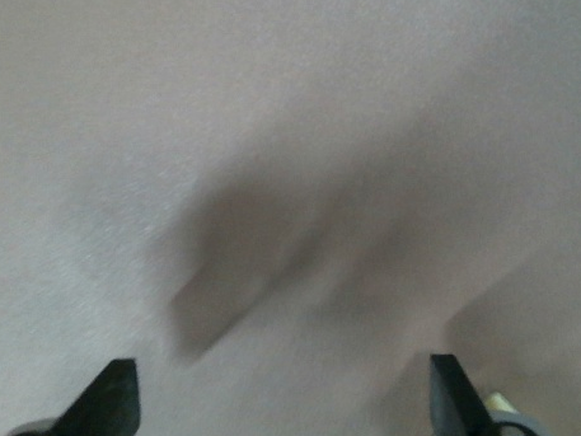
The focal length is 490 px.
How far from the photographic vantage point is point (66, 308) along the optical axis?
0.572 ft

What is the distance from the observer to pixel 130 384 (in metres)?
0.15

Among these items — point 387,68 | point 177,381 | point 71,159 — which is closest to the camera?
point 387,68

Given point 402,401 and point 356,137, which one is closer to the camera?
point 356,137

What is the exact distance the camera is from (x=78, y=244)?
16.6cm

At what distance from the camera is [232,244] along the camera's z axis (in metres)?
0.16

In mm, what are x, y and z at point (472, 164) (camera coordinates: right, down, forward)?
(53, -16, 139)

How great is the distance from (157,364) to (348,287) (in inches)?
2.87

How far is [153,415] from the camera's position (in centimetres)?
18.3

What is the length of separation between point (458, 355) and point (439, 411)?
0.085ft

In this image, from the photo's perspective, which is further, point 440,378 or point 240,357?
point 240,357

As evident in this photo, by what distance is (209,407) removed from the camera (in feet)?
0.59

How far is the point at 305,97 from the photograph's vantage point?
0.460 ft

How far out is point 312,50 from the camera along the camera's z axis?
0.14 meters

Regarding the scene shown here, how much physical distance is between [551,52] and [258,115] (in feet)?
0.27

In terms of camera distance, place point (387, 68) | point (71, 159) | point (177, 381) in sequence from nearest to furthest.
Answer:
point (387, 68) → point (71, 159) → point (177, 381)

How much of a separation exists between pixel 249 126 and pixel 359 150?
33 mm

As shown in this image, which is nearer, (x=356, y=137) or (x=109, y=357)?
(x=356, y=137)

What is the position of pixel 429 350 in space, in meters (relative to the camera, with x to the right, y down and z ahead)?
(0.045, 0.043, 0.160)

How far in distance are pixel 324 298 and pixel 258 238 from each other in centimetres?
2.9

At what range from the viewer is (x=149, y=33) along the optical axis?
141 mm

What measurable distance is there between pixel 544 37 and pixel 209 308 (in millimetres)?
130

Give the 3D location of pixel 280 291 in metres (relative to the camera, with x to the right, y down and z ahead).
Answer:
(-0.003, 0.023, 0.161)
